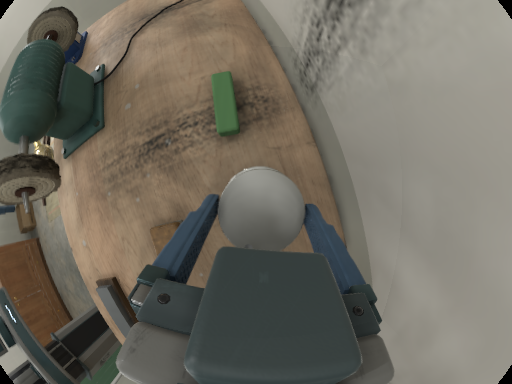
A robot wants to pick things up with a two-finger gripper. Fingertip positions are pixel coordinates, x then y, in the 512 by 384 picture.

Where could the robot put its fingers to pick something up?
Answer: [[209, 108], [243, 102]]

